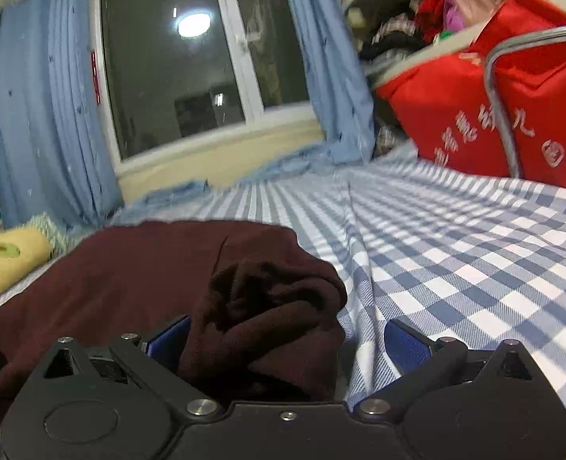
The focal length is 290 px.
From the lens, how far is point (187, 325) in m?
0.120

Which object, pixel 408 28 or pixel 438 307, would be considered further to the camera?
pixel 408 28

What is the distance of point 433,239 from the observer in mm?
273

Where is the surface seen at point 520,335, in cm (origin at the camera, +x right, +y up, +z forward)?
(13.2, -5.6, 11.6)

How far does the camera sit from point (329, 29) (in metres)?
1.160

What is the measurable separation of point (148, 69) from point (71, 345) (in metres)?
1.859

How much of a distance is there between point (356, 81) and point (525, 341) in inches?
50.25

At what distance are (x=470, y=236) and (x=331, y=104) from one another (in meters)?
1.147

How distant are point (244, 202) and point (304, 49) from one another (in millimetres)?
927

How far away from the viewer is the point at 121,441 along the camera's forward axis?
3.8 centimetres

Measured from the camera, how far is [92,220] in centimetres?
129.7

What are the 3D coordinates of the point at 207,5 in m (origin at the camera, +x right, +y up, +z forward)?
(-0.468, 1.393, 1.384)

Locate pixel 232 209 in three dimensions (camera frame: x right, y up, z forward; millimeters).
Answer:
(-129, 52, 744)

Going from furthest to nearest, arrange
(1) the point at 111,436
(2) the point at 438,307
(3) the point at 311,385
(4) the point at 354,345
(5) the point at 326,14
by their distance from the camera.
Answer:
(5) the point at 326,14, (2) the point at 438,307, (4) the point at 354,345, (3) the point at 311,385, (1) the point at 111,436

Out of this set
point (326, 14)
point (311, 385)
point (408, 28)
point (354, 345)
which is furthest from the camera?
point (326, 14)

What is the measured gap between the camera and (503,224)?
0.256 m

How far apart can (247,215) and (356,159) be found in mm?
703

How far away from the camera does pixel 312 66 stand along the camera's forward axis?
1.243 metres

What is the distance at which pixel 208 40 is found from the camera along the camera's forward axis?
4.753 ft

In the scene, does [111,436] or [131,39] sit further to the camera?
[131,39]

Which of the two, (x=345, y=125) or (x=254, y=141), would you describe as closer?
(x=345, y=125)

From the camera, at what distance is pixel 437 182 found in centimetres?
49.7

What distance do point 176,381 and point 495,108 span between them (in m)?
0.489
